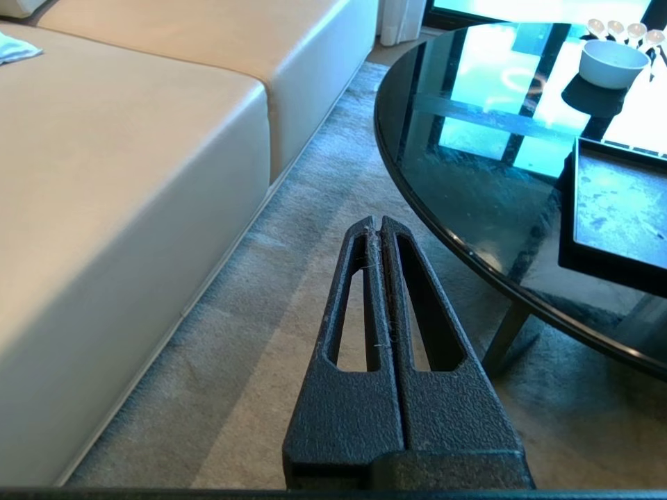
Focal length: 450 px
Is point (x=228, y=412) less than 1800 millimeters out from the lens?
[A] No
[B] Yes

B

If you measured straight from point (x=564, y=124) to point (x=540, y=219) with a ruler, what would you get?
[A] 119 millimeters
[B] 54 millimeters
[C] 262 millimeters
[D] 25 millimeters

C

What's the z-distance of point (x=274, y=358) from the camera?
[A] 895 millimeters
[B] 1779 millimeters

A

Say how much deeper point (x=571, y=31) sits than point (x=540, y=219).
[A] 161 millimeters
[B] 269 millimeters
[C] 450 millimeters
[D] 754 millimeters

C

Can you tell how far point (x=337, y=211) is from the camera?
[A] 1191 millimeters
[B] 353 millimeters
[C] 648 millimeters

A

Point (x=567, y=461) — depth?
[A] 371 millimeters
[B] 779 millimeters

B

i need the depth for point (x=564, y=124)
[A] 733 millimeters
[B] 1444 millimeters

A

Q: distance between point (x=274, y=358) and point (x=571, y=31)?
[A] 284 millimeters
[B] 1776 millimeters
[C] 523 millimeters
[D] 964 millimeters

D

